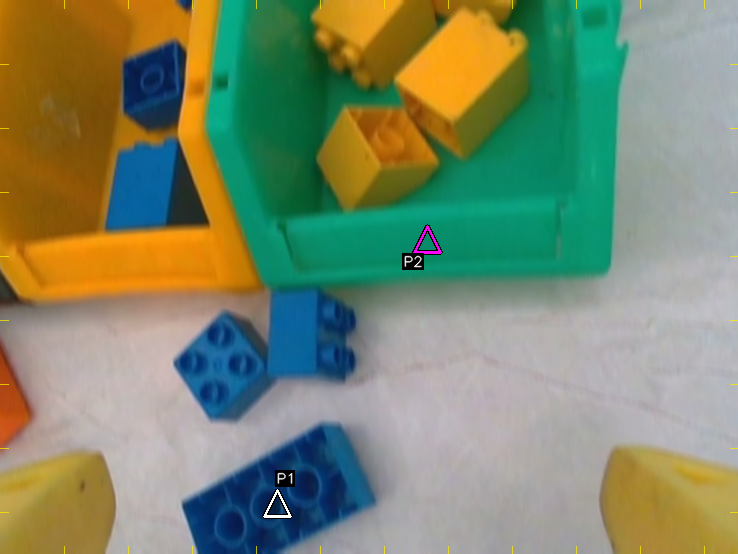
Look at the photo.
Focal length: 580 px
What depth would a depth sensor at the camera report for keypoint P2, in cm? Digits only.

19.1

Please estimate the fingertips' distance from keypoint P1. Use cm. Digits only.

12.9

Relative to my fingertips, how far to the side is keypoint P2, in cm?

right by 2.5

